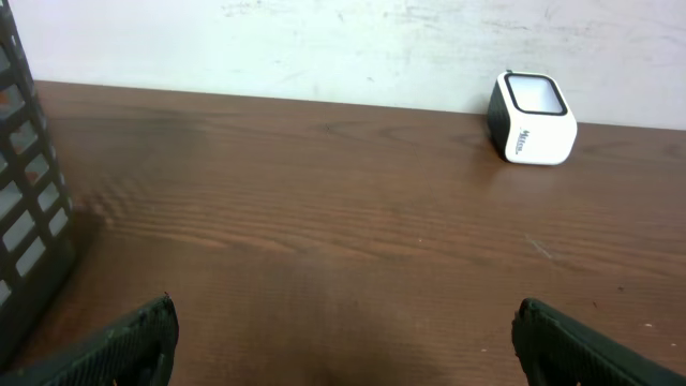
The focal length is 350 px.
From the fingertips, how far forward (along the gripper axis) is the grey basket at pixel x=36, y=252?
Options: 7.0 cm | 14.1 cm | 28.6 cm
14.1 cm
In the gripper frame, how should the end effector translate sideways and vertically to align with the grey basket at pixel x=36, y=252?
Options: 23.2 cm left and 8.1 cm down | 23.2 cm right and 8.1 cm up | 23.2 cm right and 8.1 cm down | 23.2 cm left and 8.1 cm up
23.2 cm left and 8.1 cm down
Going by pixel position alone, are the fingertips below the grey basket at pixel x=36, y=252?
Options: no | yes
yes
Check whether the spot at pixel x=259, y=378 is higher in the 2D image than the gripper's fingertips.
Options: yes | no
no
